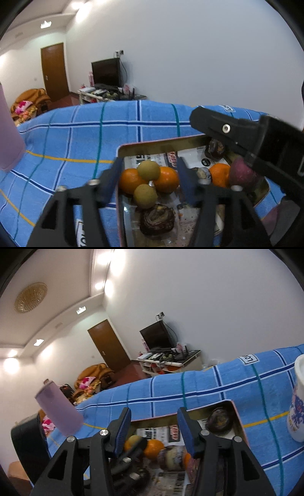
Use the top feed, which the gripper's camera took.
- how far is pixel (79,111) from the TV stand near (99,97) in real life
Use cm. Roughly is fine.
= 146
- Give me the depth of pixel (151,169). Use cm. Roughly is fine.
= 13
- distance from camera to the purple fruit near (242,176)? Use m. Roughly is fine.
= 0.10
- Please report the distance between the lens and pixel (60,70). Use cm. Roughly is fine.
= 272
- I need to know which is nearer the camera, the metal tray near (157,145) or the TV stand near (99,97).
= metal tray
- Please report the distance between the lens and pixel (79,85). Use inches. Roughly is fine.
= 108
